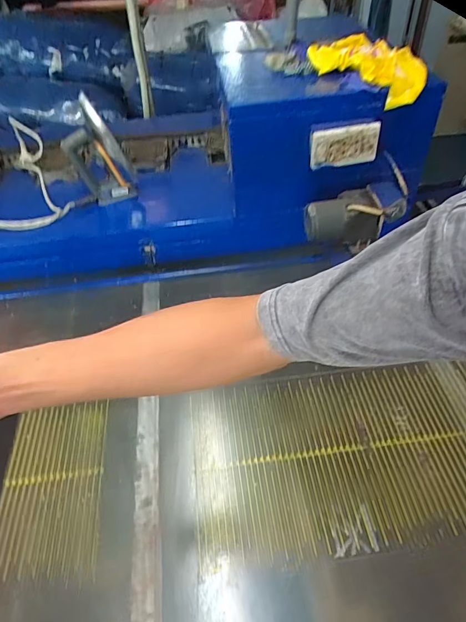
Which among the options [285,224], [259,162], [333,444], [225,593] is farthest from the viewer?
[285,224]

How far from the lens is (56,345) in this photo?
14.58 inches

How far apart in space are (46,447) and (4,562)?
16.1cm

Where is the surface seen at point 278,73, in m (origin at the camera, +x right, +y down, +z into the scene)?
(0.096, -0.507, 0.882)

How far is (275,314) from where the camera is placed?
380 millimetres

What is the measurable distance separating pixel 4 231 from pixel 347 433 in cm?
79.6

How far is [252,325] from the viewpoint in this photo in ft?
1.291

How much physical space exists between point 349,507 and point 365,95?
0.746 meters

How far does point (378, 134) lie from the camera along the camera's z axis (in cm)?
79.7

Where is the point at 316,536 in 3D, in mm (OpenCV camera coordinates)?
(118, 318, 583)

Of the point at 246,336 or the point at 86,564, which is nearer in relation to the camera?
the point at 246,336

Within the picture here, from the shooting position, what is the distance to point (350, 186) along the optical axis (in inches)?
37.00

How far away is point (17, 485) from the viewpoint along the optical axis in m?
0.649

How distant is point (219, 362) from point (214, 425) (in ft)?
1.101

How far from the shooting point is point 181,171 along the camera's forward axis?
1.109 metres

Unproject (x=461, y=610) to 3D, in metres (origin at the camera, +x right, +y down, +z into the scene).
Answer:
(0.474, 0.619, 0.856)

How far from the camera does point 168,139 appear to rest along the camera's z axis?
1.115 meters

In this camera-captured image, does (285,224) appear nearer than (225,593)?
No

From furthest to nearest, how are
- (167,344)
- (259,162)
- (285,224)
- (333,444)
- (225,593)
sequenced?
(285,224) > (259,162) > (333,444) > (225,593) > (167,344)

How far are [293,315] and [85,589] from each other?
50.8 centimetres

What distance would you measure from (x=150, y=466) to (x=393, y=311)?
1.635ft

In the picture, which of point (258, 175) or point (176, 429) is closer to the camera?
point (176, 429)

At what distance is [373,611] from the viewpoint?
865mm
